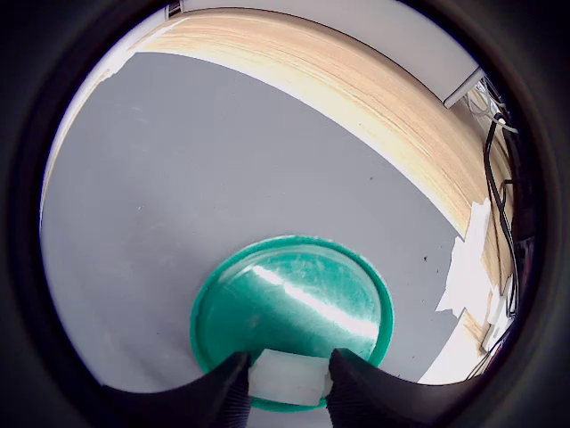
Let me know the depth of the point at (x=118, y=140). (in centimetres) 10.2cm
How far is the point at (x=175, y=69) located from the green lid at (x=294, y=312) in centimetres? 15.7cm
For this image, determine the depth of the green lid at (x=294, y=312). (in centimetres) 9.4cm
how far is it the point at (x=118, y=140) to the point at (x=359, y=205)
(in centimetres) 13.7cm
